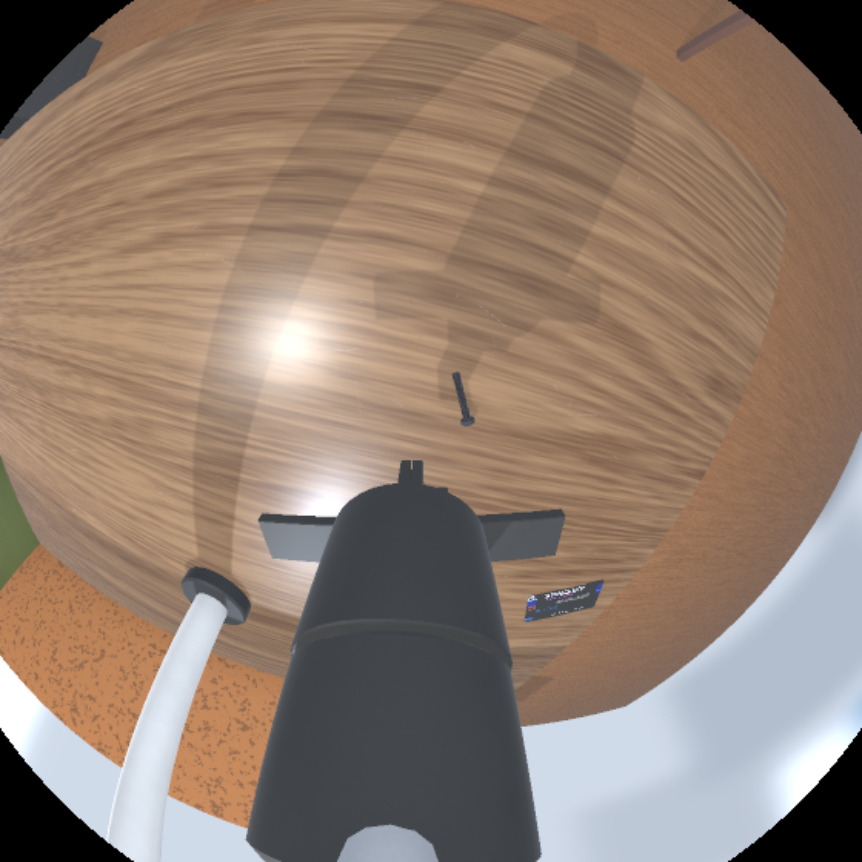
how far sideways is the card from the tool tip
Answer in cm.

Right: 15.2 cm

What planar move lines the claw up with the bolt, no forward motion? Answer in cm.

Right: 2.9 cm / up: 3.3 cm

Is point column 299, row 263 left or right of the gripper, and by how much? Answer in cm.

Left: 6.7 cm

Report the card's offset above or below the gripper's aim line in the gripper's own frame. Answer in cm.

Down: 19.2 cm

fingers -> point column 336, row 376: lateral, vertical, depth? Answer in cm.

Left: 4.8 cm / up: 4.8 cm / forward: 3.9 cm

Estimate the distance between the fingertips and point column 744, row 342. Answer in cm.

29.2 cm

